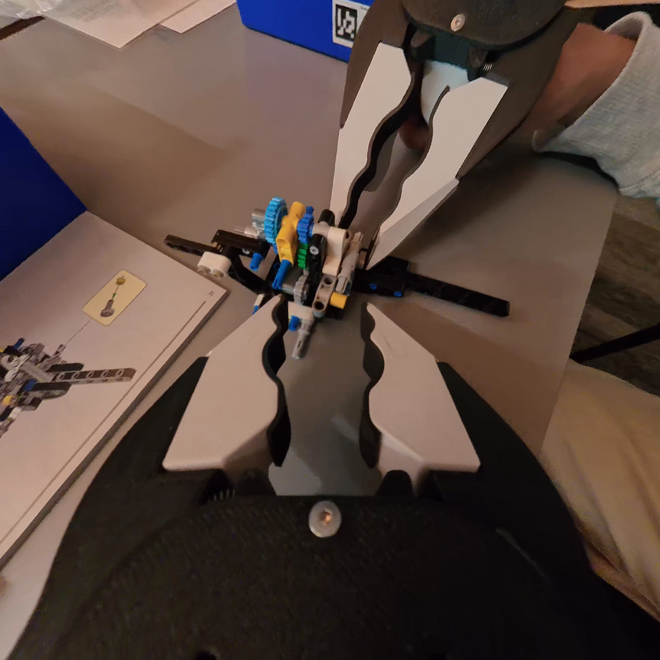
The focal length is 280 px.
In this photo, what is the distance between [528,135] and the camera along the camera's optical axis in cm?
24.7

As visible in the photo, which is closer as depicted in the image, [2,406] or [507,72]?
[507,72]

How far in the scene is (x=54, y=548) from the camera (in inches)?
5.17

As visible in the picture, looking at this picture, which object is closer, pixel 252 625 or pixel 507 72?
pixel 252 625

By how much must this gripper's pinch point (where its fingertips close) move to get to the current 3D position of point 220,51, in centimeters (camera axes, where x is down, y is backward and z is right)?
(-27.0, -13.0, -11.2)

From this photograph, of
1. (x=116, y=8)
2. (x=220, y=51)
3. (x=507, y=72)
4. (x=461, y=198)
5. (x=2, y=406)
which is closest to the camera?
(x=507, y=72)

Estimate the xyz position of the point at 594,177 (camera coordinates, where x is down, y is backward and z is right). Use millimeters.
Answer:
(-127, -230, 220)

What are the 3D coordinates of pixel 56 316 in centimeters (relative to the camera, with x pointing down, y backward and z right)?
(-0.9, -17.1, -16.9)

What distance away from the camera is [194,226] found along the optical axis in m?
0.202

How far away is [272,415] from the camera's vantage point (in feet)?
0.242

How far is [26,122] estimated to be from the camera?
0.779 feet

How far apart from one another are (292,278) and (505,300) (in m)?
0.142

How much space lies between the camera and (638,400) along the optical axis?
0.266m

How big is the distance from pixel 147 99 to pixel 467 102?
281 millimetres

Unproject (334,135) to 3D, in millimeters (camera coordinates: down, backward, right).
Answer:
(-170, -242, 4)

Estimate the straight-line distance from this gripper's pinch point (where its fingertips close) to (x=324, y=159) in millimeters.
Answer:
150

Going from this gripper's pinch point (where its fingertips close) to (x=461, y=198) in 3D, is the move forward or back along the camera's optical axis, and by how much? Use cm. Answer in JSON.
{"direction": "forward", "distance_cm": 6.5}

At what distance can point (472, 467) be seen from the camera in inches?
2.47

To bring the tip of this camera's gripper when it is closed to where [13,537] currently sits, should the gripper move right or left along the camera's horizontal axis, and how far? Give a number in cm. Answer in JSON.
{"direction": "left", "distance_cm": 14.8}

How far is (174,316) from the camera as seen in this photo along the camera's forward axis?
0.568ft

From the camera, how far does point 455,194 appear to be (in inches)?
8.63

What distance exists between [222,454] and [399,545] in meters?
0.041

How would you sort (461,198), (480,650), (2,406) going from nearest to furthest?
(480,650) → (2,406) → (461,198)

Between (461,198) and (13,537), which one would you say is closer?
(13,537)

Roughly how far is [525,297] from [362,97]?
15.8 cm

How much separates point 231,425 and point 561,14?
20.4cm

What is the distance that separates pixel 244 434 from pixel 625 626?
42.6cm
